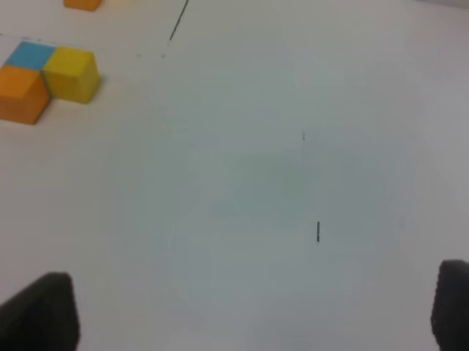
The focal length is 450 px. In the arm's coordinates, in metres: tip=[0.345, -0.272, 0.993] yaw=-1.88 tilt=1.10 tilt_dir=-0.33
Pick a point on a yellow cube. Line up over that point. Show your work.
Yellow cube: pixel (70, 69)
Spot straight below the gripper: below the image
Offset right in the image ≈ -0.159 m
Offset up in the image ≈ 0.344 m
Image right, in the arm's axes = (cos(yaw), sin(yaw)) = (cos(-1.88), sin(-1.88)) = (-0.304, -0.953)
Image up, in the arm's axes = (-sin(yaw), cos(yaw)) = (0.953, -0.304)
Move = offset right · image right + offset up · image up = -0.159 · (-0.304, -0.953) + 0.344 · (0.953, -0.304) = (0.376, 0.047) m
Target = tip + move = (0.345, -0.272) + (0.376, 0.047) = (0.721, -0.225) m
Distance to move = √(0.376² + 0.047²) = 0.379 m
Lined up before moving (within 0.02 m)? 0.379 ≥ 0.02, so no
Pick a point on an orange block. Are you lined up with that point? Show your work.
Orange block: pixel (25, 98)
Spot straight below the gripper: below the image
Offset right in the image ≈ -0.198 m
Offset up in the image ≈ 0.304 m
Image right, in the arm's axes = (cos(yaw), sin(yaw)) = (cos(-1.88), sin(-1.88)) = (-0.304, -0.953)
Image up, in the arm's axes = (-sin(yaw), cos(yaw)) = (0.953, -0.304)
Move = offset right · image right + offset up · image up = -0.198 · (-0.304, -0.953) + 0.304 · (0.953, -0.304) = (0.350, 0.096) m
Target = tip + move = (0.345, -0.272) + (0.350, 0.096) = (0.695, -0.176) m
Distance to move = √(0.350² + 0.096²) = 0.363 m
Lined up (within 0.02 m)? 0.363 ≥ 0.02, so no
